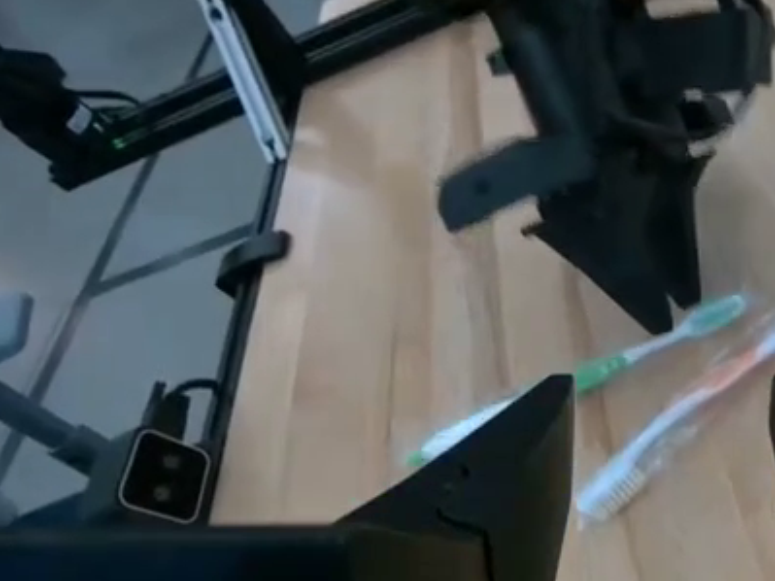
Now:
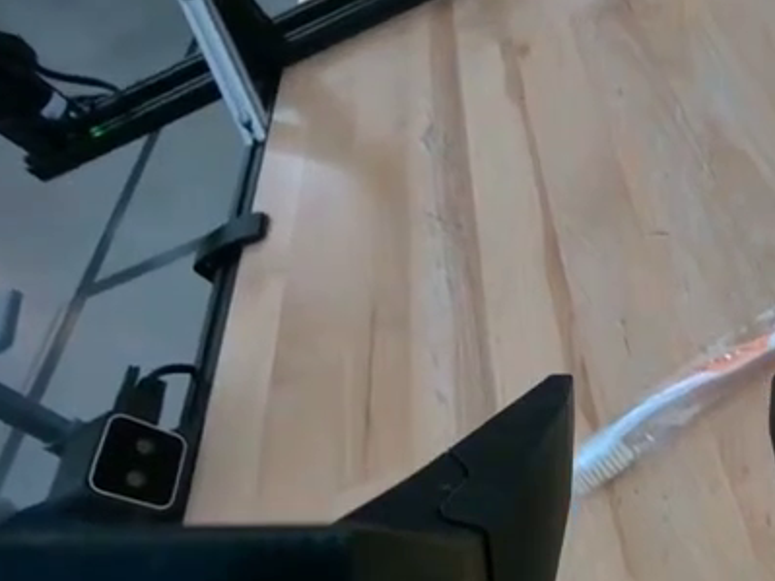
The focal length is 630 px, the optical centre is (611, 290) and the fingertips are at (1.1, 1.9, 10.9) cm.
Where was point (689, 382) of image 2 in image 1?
[692, 399]
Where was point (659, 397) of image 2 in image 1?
[665, 417]
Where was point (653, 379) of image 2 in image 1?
[660, 399]
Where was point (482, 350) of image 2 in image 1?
[501, 372]
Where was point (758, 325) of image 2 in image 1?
[751, 335]
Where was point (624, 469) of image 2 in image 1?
[638, 493]
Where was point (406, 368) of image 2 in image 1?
[427, 387]
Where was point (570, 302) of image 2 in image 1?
[587, 332]
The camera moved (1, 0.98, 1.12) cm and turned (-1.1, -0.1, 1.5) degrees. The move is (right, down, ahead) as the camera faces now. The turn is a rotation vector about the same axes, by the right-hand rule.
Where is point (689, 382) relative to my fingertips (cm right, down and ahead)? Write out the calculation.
Match in image 1: (692, 399)
Lens distortion: small
Without the rotation = (692, 399) rotated by (1.1, 0.1, -1.5) degrees = (696, 384)
Parallax in x = 696 − 689 = 7 px, too small to triangulate
Depth by eye ≈ 27.5 cm
Right of the camera = (x − centre x) × depth ÷ focal length = (689 − 611) × 27.5 ÷ 630 = 3.4 cm
Down from the camera = (y − centre y) × depth ÷ focal length = (382 − 290) × 27.5 ÷ 630 = 4.0 cm
Offset = (right, down, depth) − fingertips = (3.4, 4.0, 27.5) − (1.1, 1.9, 10.9) = (2.3, 2.1, 16.6) cm
Between the fingers? no
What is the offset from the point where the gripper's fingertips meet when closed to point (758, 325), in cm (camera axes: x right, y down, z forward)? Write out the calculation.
Match in image 1: (751, 335)
Lens distortion: small
Without the rotation = (751, 335) rotated by (1.1, 0.1, -1.5) degrees = (753, 319)
Parallax in y = 319 − 325 = -6 px, too small to triangulate
Depth by eye ≈ 28.1 cm
Right of the camera = (x − centre x) × depth ÷ focal length = (758 − 611) × 28.1 ÷ 630 = 6.6 cm
Down from the camera = (y − centre y) × depth ÷ focal length = (325 − 290) × 28.1 ÷ 630 = 1.6 cm
Offset = (right, down, depth) − fingertips = (6.6, 1.6, 28.1) − (1.1, 1.9, 10.9) = (5.5, -0.3, 17.2) cm
Between the fingers? no
